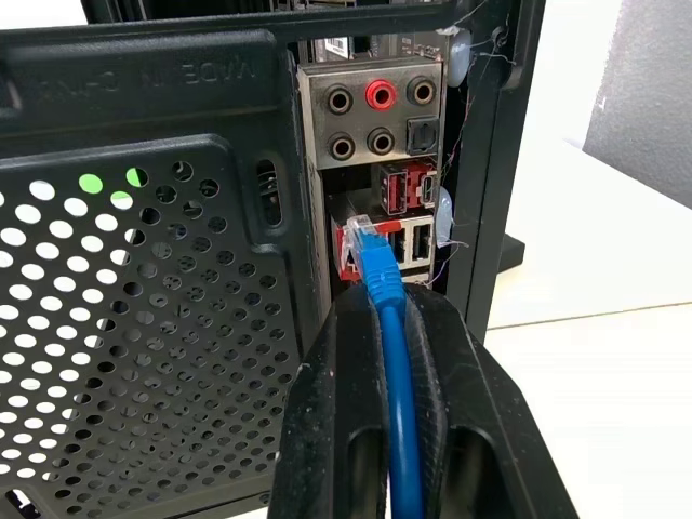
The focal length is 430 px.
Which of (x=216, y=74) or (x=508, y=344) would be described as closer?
(x=216, y=74)

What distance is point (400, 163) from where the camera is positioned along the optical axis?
13.0cm

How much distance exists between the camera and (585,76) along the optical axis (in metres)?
0.600

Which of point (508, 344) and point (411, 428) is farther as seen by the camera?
point (508, 344)

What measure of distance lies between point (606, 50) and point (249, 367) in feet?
2.195

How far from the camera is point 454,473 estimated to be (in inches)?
2.37

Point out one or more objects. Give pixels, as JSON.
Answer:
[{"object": "port", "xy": [349, 243]}, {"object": "blue ethernet cable", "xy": [391, 358]}]

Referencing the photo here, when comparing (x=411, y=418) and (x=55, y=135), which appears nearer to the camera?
(x=411, y=418)

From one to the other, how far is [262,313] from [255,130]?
2.19 inches

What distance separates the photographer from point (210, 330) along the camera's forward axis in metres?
0.130

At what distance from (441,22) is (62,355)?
0.138 meters

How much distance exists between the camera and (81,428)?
0.449ft

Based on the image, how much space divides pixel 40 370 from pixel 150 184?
68 millimetres

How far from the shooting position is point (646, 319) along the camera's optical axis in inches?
10.50

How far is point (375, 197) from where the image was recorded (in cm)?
13.6

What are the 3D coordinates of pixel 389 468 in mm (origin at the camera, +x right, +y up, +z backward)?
(7, -31, -63)

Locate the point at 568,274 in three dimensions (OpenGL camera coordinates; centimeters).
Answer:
(16.5, -1.1, -30.7)

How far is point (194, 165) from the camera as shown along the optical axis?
0.104 metres
